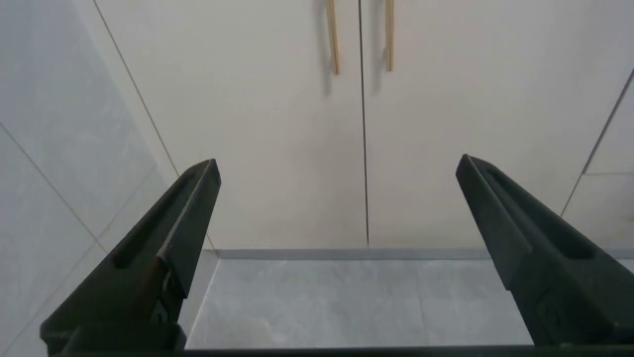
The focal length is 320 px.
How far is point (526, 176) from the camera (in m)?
0.635
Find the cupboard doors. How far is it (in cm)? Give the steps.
Pixel: (446, 129)
Edges: (366, 123), (605, 123)
Size in pixels = 605 − 366 = 239 px
Real size ≈ 42.3 cm
Distance = focal length × real size / size in pixels = 320 × 42.3 / 239 = 56.6 cm
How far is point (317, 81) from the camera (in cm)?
54.5
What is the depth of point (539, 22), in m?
0.461
